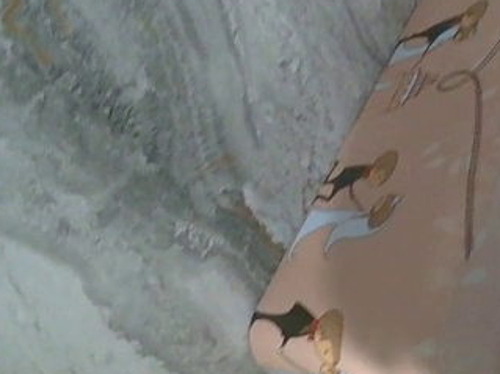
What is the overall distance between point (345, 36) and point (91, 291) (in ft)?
0.380

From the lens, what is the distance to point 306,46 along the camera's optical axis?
19.4 centimetres

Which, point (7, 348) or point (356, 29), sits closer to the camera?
point (7, 348)

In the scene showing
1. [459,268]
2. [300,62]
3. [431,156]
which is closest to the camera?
[459,268]

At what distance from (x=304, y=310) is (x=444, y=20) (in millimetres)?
108

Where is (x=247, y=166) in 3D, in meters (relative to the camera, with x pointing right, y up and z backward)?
(-0.001, 0.006, -0.178)

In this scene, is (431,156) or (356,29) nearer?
(431,156)

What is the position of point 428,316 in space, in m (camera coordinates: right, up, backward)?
(0.036, -0.027, -0.121)

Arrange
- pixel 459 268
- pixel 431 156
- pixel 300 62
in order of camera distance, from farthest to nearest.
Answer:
1. pixel 300 62
2. pixel 431 156
3. pixel 459 268

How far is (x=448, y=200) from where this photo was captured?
139mm

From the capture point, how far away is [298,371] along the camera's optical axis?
153mm

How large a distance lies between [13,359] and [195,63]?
86 mm

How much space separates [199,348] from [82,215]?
0.151 ft

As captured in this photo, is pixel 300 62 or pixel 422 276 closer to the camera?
pixel 422 276

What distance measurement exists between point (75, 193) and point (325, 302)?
6.5 centimetres

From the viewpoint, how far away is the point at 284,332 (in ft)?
0.520

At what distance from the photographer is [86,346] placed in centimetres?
14.7

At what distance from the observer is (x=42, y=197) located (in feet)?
0.478

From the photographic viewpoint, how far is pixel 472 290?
117mm

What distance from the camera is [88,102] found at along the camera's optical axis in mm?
154

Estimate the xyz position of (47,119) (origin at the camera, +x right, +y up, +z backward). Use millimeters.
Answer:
(-46, 15, -148)

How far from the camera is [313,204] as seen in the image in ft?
0.612

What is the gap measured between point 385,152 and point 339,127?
28 mm
